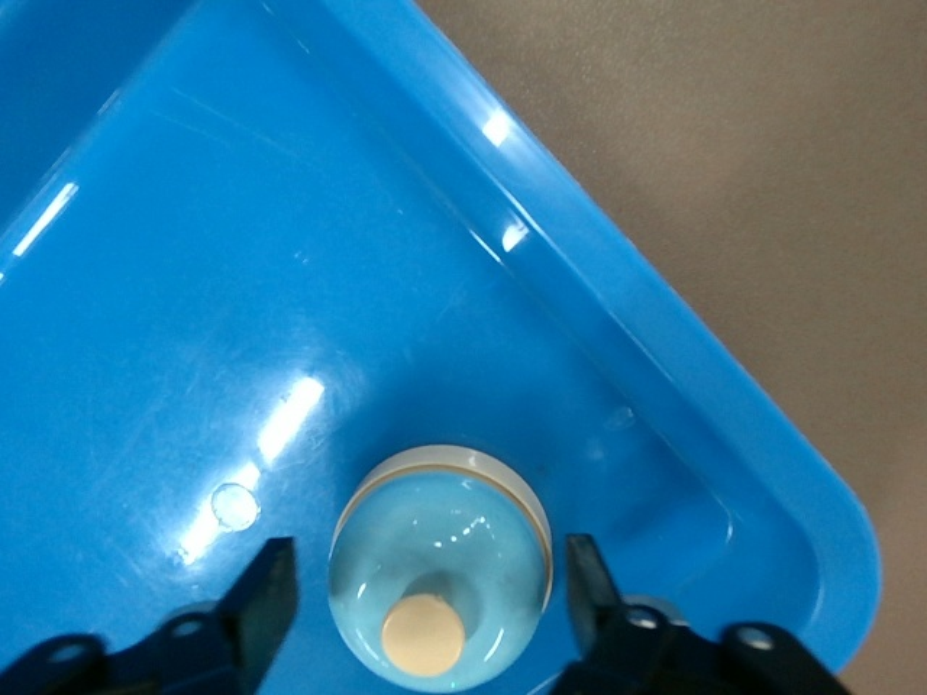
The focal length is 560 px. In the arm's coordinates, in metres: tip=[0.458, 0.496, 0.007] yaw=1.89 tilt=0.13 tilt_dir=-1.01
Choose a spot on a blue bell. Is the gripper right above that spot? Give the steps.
Blue bell: pixel (438, 581)
Spot straight below the gripper: (429, 553)
Offset right in the picture ≈ 0.006 m
Offset up in the picture ≈ 0.006 m (measured in the arm's xy plane; from this camera angle, the point appears below the landing spot)
Picture right, in the arm's axes = (cos(yaw), sin(yaw)) = (cos(1.89), sin(1.89)) = (-0.314, 0.949)
Picture up, in the arm's axes = (-sin(yaw), cos(yaw)) = (-0.949, -0.314)
Move = offset right × picture right + offset up × picture up = 0.006 × (-0.314, 0.949) + 0.006 × (-0.949, -0.314) = (-0.008, 0.004) m
New position = tip + move = (0.458, 0.496) + (-0.008, 0.004) = (0.450, 0.500) m
Length of the move = √((-0.008)² + 0.004²) = 0.009 m
Lined up (within 0.02 m)? 0.009 < 0.02, so yes
